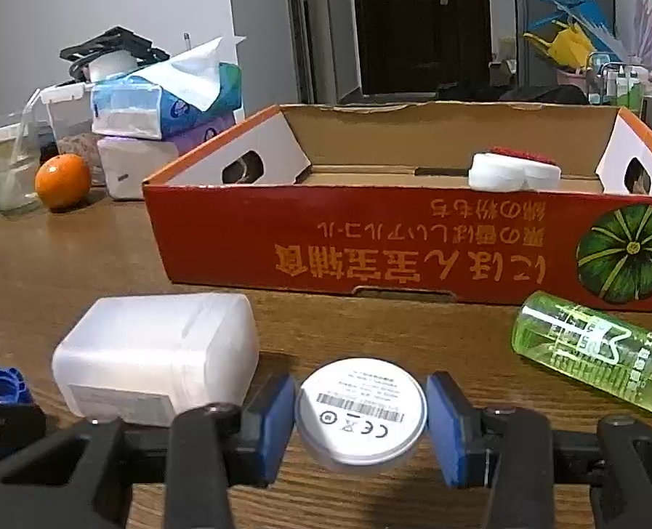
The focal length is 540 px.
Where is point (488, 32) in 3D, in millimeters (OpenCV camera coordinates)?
(1340, -1956, 4114)

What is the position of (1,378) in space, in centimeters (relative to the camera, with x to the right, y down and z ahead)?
(-16.5, 5.8, 23.5)

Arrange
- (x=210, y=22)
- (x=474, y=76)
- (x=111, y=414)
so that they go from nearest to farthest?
(x=111, y=414) < (x=210, y=22) < (x=474, y=76)

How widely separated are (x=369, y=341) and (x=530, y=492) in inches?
8.14

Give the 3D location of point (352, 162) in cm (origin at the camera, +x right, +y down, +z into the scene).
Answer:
(2.5, -9.7, 50.9)

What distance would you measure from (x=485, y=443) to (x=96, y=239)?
0.421 meters

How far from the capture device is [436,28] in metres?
4.236

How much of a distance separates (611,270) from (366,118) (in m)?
0.291

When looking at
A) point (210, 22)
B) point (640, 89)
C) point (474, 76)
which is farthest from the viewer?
point (474, 76)

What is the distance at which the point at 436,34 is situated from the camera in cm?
425.9

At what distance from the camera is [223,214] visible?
310mm

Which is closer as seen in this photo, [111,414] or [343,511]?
[343,511]

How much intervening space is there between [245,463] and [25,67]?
3768mm

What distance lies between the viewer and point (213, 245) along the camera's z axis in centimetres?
32.5

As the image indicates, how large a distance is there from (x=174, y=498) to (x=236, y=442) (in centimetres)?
2.9

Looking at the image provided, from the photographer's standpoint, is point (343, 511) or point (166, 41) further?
point (166, 41)

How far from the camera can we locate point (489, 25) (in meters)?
4.079

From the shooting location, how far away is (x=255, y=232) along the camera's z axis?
31.0 cm

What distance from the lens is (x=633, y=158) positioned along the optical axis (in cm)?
35.1

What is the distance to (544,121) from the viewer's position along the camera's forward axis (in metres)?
0.433

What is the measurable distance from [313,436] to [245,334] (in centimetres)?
11.8

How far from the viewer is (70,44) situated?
2836mm

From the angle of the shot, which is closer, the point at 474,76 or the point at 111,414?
the point at 111,414
